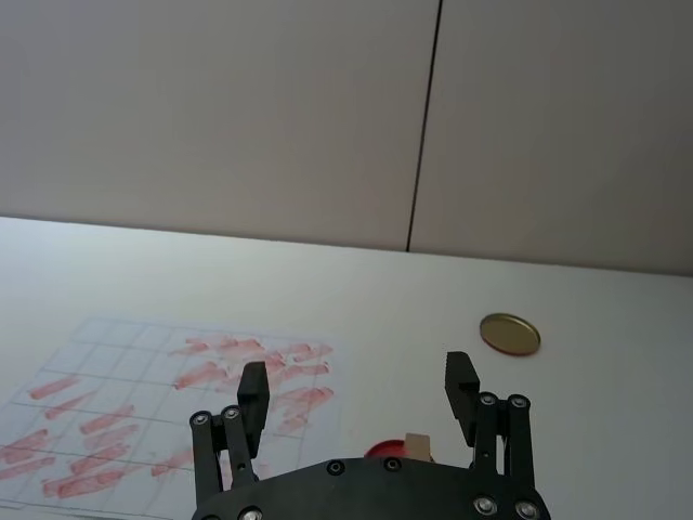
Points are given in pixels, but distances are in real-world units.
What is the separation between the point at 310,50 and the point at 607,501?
518mm

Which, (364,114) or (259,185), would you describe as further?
(259,185)

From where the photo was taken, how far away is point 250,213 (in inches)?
24.12

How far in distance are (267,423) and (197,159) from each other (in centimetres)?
36.6

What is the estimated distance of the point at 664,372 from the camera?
451 mm

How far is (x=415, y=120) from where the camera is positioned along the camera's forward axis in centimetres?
51.6

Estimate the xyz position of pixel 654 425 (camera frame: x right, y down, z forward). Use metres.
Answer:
(0.290, 0.155, 0.396)

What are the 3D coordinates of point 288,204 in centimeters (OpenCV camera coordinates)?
(-7.8, -7.8, 59.8)

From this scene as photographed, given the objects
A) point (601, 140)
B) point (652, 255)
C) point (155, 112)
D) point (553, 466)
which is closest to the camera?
point (553, 466)

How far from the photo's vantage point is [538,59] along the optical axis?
0.465 metres

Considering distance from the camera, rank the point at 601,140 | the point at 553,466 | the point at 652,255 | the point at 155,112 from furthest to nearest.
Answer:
1. the point at 652,255
2. the point at 155,112
3. the point at 601,140
4. the point at 553,466

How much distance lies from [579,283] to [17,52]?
2.534 ft

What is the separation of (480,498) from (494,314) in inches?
16.66

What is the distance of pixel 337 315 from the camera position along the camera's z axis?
499 millimetres

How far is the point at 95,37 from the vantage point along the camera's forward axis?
49.9 cm

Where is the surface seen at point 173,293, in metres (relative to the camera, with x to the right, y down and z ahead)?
(-0.207, 0.040, 0.516)

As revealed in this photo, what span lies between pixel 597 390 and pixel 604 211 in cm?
24.9

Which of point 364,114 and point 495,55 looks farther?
point 364,114

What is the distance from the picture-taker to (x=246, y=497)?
0.341ft

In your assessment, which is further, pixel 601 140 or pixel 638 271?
pixel 638 271

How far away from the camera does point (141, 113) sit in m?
0.545

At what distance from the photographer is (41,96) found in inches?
21.48

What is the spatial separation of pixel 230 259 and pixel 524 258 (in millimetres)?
413
